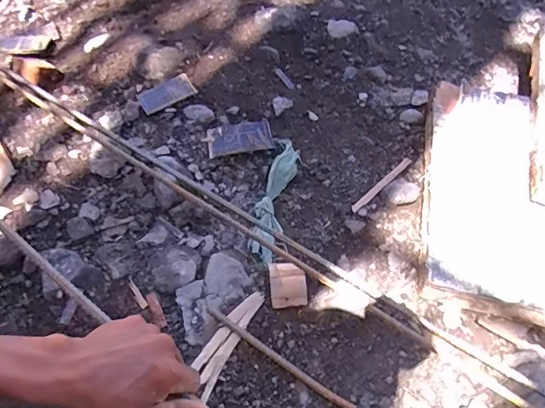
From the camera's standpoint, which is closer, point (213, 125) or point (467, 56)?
point (213, 125)

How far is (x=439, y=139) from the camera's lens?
80.4 centimetres

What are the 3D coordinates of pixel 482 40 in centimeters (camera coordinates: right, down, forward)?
(51.2, -40.0, 109.7)

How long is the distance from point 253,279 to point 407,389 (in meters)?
0.269

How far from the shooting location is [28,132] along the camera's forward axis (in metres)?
0.841

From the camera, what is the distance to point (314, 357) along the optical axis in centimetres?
64.2

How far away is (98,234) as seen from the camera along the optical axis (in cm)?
72.9

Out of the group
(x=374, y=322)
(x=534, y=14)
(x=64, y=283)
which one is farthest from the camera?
(x=534, y=14)

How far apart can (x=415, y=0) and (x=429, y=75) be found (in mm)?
269

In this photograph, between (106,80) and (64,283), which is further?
(106,80)

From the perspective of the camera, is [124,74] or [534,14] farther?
[534,14]

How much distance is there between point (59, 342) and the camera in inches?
15.64

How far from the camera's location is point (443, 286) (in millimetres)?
646

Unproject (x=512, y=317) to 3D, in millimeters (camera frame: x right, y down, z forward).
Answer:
(358, 169, 669)

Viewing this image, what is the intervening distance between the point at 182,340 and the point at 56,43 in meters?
0.694

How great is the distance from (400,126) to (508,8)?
55.9cm

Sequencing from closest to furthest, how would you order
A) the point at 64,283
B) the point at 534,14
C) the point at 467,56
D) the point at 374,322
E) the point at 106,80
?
the point at 64,283, the point at 374,322, the point at 106,80, the point at 467,56, the point at 534,14

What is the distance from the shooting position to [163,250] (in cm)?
72.0

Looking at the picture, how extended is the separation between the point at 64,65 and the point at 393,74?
0.697 metres

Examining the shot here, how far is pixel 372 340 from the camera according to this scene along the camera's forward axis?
0.654 metres

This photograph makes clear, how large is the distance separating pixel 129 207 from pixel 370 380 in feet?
1.531

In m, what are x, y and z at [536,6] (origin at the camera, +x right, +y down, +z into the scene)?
(0.701, -0.524, 1.192)

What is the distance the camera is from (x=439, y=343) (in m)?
0.652
